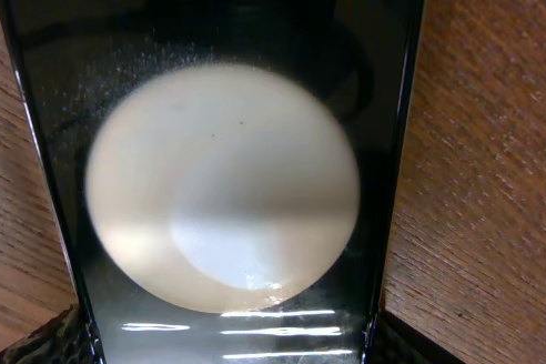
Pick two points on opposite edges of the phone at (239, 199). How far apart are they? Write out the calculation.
True size ≈ 7.7 cm
Edge pixels: (51, 199), (393, 199)
Apparent size = 393 - 51 = 342 px
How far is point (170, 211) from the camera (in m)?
0.078
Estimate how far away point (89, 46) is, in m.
0.069
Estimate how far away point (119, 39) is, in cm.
6.8
